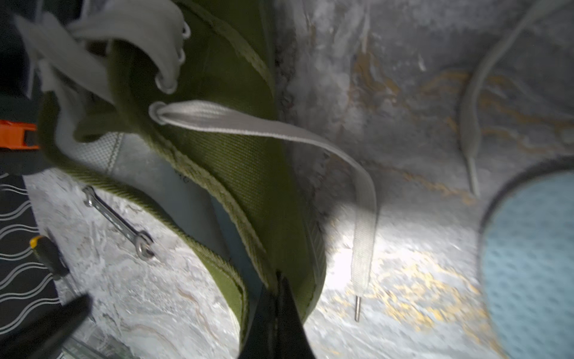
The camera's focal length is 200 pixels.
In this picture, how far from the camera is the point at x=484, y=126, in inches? roughly 3.8 in
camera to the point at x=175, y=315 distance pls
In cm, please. roughly 24.2 cm
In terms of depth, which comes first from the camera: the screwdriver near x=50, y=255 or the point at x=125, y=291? the point at x=125, y=291
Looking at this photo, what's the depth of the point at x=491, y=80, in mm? roughly 92 mm
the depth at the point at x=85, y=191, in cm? roughly 27.8 cm
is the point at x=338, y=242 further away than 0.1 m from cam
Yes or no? yes
